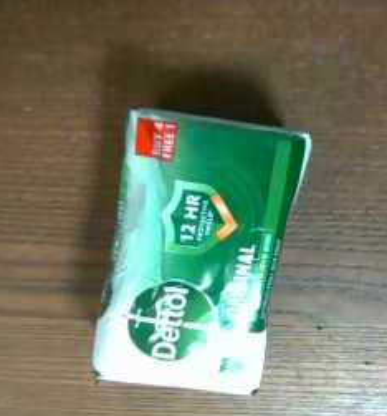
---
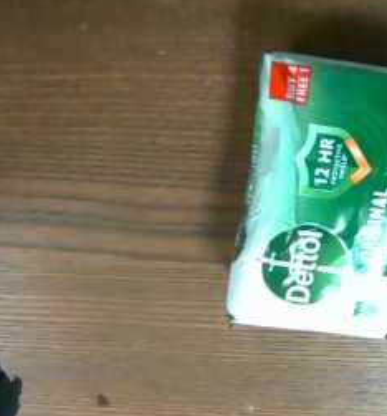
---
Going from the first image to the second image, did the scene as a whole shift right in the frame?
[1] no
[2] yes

[2] yes

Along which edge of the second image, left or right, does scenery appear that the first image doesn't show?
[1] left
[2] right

[1] left

